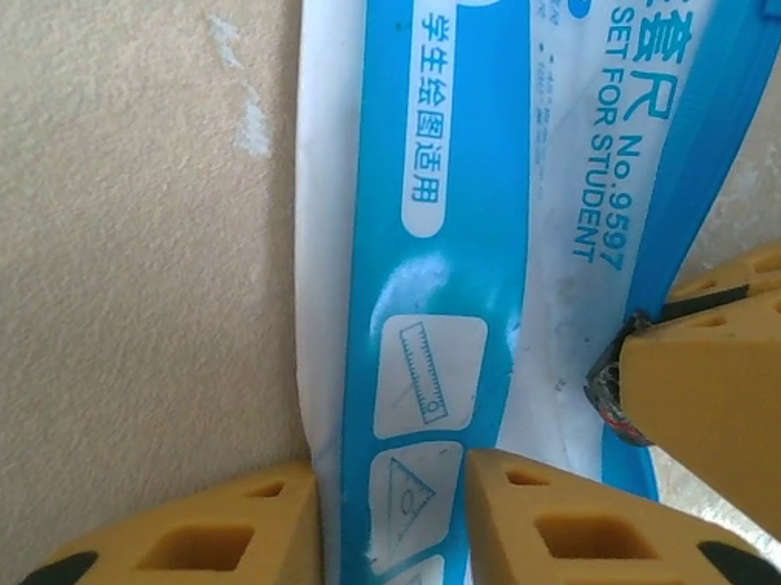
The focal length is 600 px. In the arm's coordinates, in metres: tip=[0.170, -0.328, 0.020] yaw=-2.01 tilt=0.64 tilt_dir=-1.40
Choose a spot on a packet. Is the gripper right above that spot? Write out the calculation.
Packet: pixel (453, 201)
Spot straight below the gripper: (389, 478)
Offset right in the image ≈ 0.003 m
Offset up in the image ≈ 0.042 m
Image right, in the arm's axes = (cos(yaw), sin(yaw)) = (cos(-2.01), sin(-2.01)) = (-0.425, -0.905)
Image up, in the arm's axes = (-sin(yaw), cos(yaw)) = (0.905, -0.425)
Move = offset right × image right + offset up × image up = 0.003 × (-0.425, -0.905) + 0.042 × (0.905, -0.425) = (0.037, -0.021) m
New position = tip + move = (0.170, -0.328) + (0.037, -0.021) = (0.207, -0.349) m
Distance to move = √(0.037² + (-0.021)²) = 0.043 m
Lined up (within 0.02 m)? 0.043 ≥ 0.02, so no
